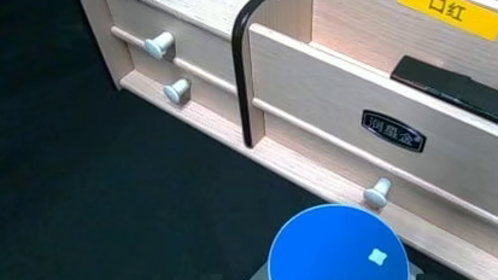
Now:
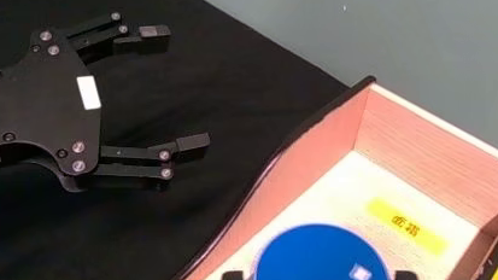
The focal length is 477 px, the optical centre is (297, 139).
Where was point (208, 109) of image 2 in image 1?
out of view
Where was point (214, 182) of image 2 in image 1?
out of view
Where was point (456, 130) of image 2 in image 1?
out of view
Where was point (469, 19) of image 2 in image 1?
out of view
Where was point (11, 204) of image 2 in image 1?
out of view
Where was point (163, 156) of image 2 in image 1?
out of view
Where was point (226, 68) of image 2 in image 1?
out of view
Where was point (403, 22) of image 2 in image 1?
out of view
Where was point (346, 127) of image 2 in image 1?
out of view
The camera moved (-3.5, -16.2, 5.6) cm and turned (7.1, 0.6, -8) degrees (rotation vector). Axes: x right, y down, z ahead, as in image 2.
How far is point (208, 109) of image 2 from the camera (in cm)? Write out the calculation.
Match in image 1: out of view, so can't triangulate
Estimated depth ≈ 46.0 cm
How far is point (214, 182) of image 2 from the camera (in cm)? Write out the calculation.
Match in image 1: out of view, so can't triangulate
Estimated depth ≈ 39.2 cm
